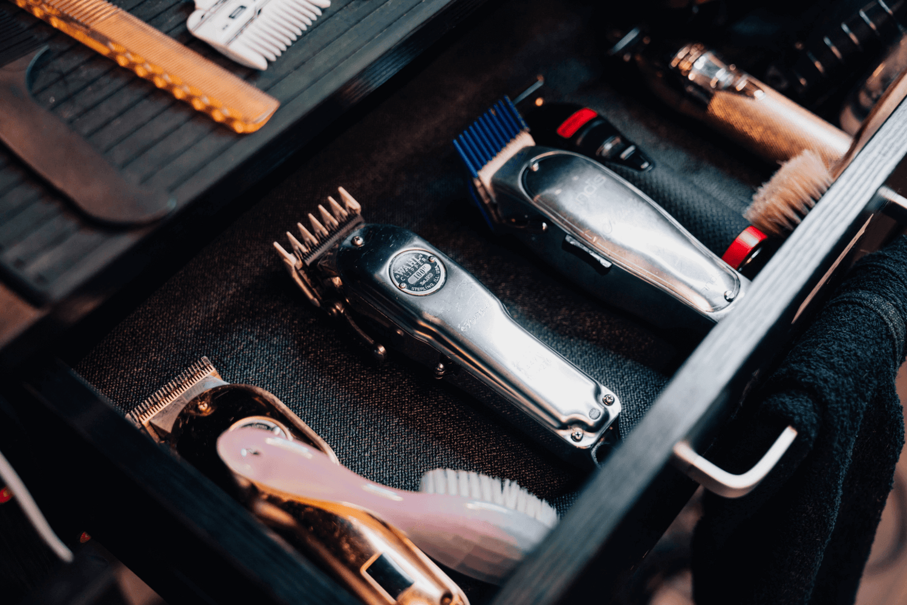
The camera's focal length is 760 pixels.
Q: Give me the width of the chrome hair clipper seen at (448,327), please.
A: About 4.1 centimetres
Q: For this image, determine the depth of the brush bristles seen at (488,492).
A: About 28.5 centimetres
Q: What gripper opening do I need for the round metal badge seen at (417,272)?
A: About 2.4 centimetres
